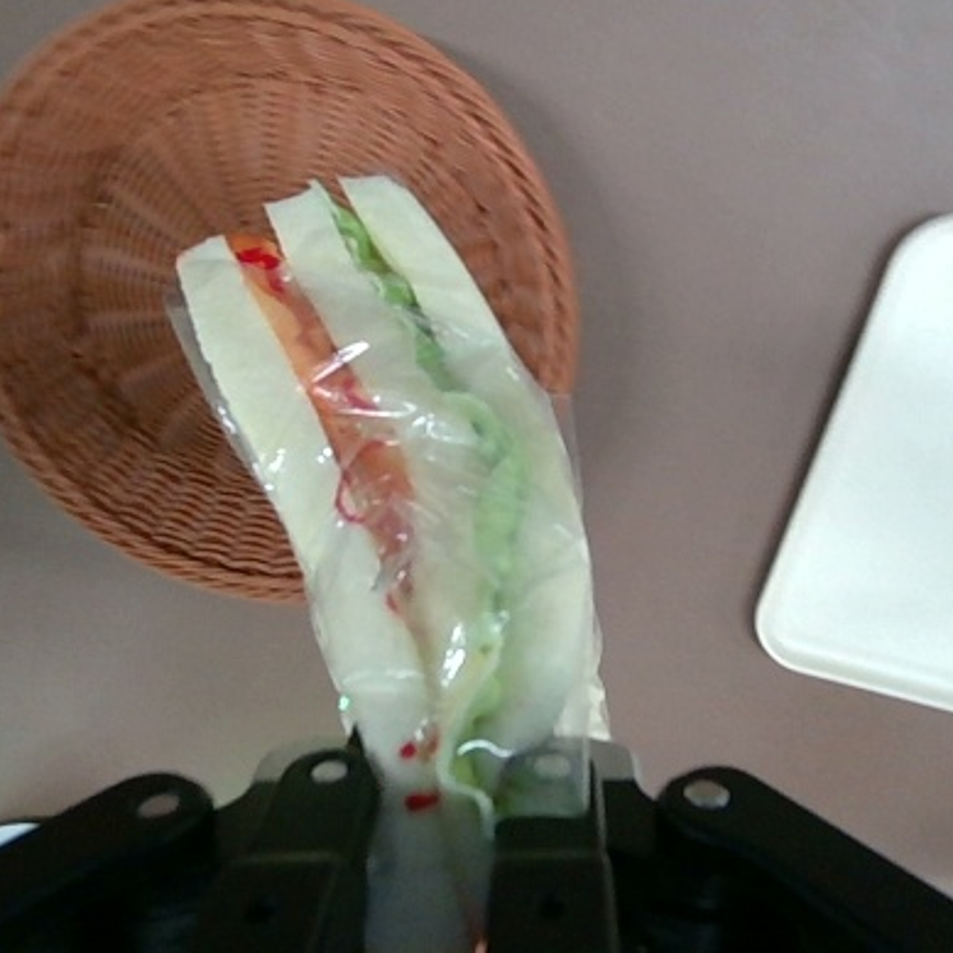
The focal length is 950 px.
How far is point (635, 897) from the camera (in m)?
0.107
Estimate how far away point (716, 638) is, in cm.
54.8
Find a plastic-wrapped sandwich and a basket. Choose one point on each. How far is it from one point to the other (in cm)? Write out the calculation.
Plastic-wrapped sandwich: at (407, 452), depth ≈ 13.2 cm
Basket: at (194, 101), depth ≈ 45.3 cm
Difference across the image ≈ 21.5 cm
Depth difference = 45.3 - 13.2 = 32.1 cm
Total distance = √(difference across the image² + depth difference²) = √(21.5² + 32.1²) = 38.6 cm
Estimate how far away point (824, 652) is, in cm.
54.7
